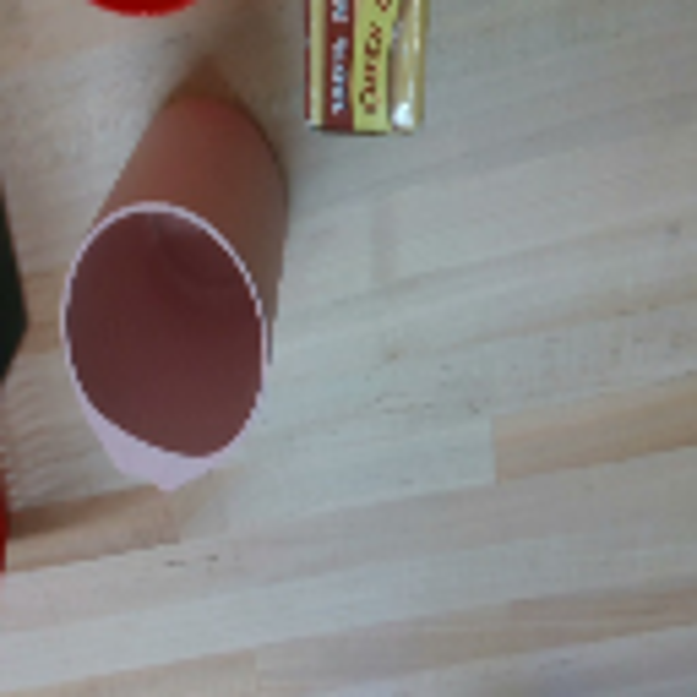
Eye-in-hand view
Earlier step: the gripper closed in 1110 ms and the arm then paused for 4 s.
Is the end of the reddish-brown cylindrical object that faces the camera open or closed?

The end facing the camera is open.

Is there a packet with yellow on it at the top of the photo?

Yes, there is.

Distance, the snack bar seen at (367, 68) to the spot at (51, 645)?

Around 356 mm, point to point.

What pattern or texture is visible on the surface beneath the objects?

Wood grain in strips

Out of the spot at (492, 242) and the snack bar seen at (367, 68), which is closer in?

The snack bar seen at (367, 68) is closest.

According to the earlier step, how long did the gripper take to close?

The gripper took 1110 ms to close.

